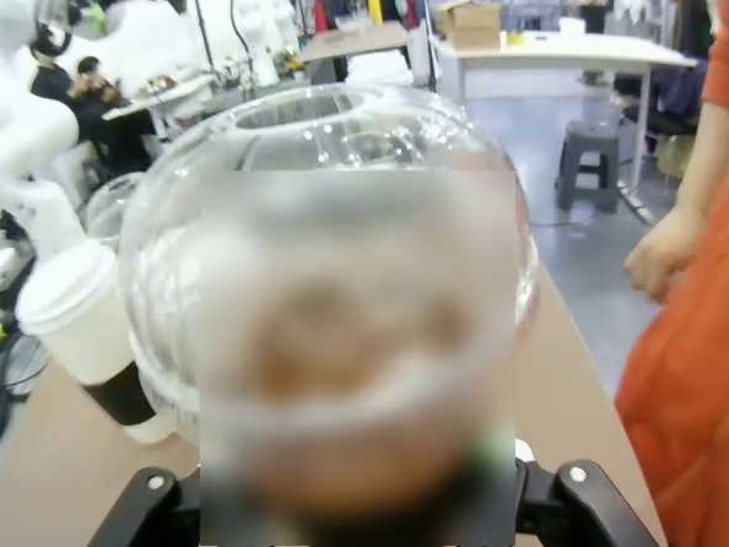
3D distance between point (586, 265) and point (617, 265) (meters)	0.15
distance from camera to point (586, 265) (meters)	1.79
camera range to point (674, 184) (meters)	2.25
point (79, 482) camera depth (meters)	0.31
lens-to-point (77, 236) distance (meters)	0.76
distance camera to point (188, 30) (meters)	2.17
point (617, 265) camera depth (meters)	1.75
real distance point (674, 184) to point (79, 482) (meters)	3.01
